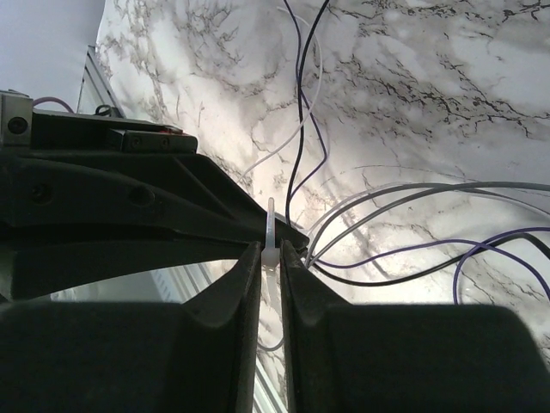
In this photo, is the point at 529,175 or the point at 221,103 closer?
the point at 529,175

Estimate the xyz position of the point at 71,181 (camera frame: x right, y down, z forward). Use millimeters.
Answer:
(-71, -9, 115)

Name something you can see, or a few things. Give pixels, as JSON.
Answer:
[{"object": "zip tie", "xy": [271, 219]}, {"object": "wires", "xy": [297, 130]}]

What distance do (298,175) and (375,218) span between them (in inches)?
3.06

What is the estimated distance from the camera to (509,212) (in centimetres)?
17.3

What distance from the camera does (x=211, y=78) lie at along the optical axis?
364 mm

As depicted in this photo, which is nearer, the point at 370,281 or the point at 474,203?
the point at 474,203

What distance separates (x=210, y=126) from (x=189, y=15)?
0.143 metres

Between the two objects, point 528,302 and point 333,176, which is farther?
point 333,176

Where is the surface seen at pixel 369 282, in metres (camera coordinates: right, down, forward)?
(0.064, 0.051, 0.233)

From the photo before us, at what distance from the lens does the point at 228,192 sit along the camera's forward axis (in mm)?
179

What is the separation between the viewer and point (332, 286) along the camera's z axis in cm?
25.7

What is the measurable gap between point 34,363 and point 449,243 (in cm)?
20.5

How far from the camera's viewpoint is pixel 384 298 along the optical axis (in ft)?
0.739

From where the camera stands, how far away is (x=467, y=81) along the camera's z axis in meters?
0.185

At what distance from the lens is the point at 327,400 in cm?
3.6

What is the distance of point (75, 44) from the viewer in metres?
0.659

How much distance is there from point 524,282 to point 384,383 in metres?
0.184
